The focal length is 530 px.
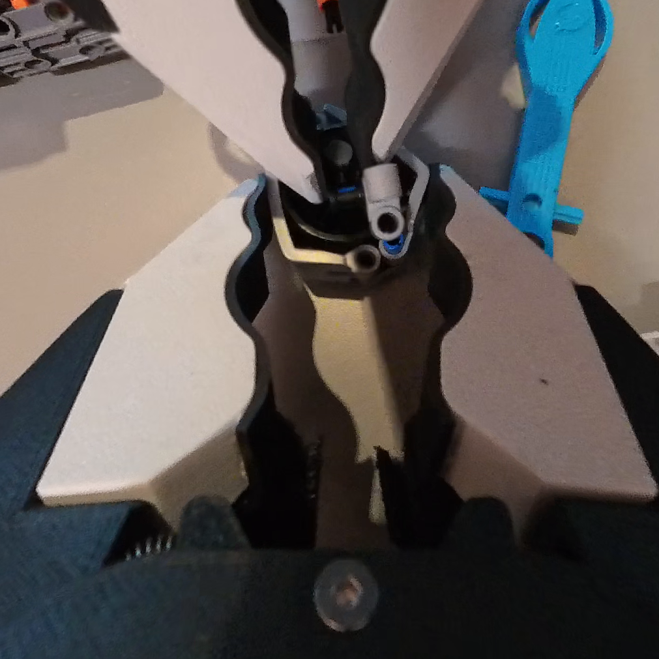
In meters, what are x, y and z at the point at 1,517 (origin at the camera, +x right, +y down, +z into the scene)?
(-0.036, 0.020, 0.066)

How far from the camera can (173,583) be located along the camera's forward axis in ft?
0.185

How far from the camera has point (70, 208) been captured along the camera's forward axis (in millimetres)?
159

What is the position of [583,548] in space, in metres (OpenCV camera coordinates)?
(0.027, 0.022, 0.061)

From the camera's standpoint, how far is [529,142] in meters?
0.134

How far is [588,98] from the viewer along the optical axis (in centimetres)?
14.1

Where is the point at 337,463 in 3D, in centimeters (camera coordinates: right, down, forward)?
(0.3, 3.3, 14.8)

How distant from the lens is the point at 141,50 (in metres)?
0.073

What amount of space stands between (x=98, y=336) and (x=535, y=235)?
0.105 metres

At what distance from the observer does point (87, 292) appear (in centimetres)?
15.8

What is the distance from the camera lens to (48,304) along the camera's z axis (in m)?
0.159

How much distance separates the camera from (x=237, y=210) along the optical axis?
11.2cm

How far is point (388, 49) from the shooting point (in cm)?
8.0

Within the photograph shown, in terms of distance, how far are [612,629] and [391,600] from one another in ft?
0.064

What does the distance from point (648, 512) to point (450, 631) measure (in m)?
0.029
